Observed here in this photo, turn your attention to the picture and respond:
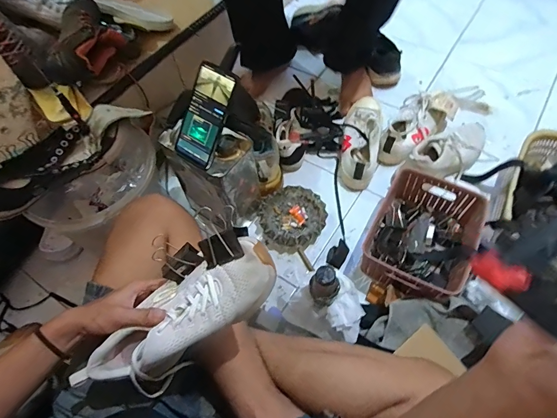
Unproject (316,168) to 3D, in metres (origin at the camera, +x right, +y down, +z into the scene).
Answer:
(0.098, -0.104, 0.905)

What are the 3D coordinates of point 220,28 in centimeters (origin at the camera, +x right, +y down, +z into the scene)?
(-16.3, -50.9, 100.2)

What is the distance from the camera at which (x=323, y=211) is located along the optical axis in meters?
0.798

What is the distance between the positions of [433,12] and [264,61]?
635 mm

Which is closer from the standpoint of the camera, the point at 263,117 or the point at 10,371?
the point at 10,371

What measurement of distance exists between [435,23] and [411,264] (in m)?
0.901

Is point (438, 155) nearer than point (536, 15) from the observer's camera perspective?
Yes

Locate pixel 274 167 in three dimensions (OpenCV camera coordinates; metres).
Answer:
(-0.008, -0.094, 0.804)

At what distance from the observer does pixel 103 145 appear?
0.634 m

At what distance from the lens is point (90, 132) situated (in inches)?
25.99

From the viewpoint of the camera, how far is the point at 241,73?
3.330 ft

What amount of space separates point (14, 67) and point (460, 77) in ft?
3.852

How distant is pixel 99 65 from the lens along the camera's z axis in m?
0.805

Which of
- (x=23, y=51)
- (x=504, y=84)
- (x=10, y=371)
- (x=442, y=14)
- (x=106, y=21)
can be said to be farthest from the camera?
(x=442, y=14)

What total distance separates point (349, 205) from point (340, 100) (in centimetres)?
33.6

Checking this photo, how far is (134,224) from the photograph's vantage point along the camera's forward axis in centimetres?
56.2

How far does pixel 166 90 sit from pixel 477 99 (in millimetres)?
863

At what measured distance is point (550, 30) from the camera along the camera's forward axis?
1170mm

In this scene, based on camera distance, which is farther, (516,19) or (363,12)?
(516,19)

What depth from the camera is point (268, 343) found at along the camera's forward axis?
0.582 m

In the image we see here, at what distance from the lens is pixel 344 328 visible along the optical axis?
624 millimetres

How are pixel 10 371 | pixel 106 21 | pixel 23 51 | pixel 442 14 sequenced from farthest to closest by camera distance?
pixel 442 14
pixel 106 21
pixel 23 51
pixel 10 371

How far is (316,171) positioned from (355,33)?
1.154 ft
